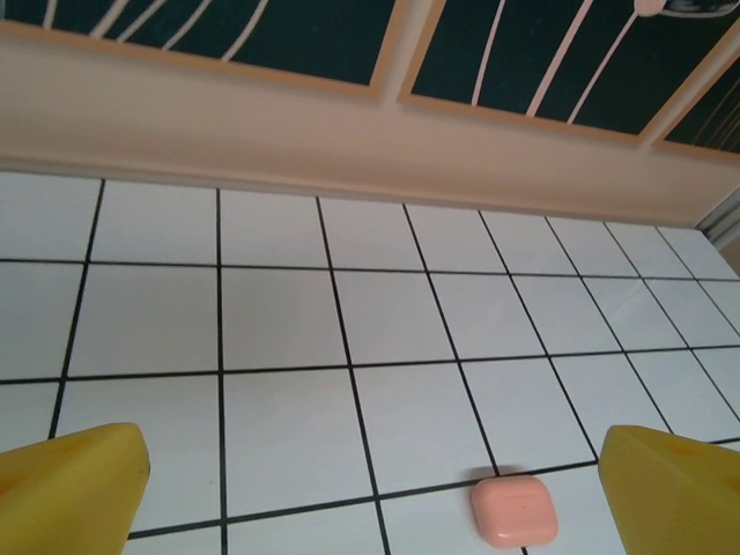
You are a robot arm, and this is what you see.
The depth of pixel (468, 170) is 0.541 m.
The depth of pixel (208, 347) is 0.343 m.
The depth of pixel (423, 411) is 0.363 m.
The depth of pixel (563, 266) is 0.534 m.
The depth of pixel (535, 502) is 0.319 m.
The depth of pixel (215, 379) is 0.330 m.
